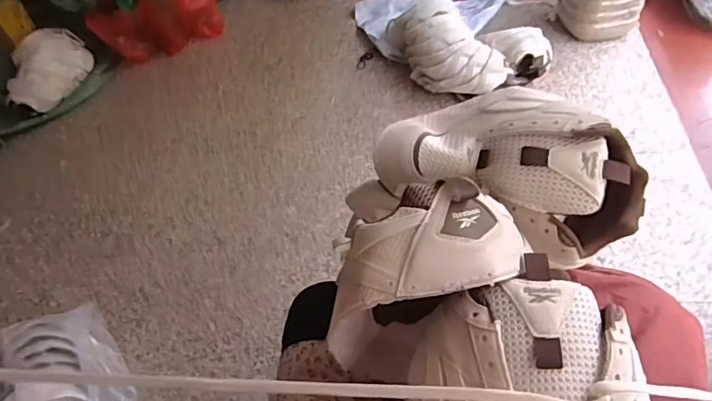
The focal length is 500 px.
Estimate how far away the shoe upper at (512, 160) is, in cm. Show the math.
Edge pixels: (392, 123), (635, 231)
Actual size ~ 22.0 cm
Size in pixels = sqrt((635 - 392)**2 + (231 - 123)**2) = 266 px
Distance from the camera = focal length * actual size / size in pixels = 500 * 22.0 / 266 = 41.4 cm
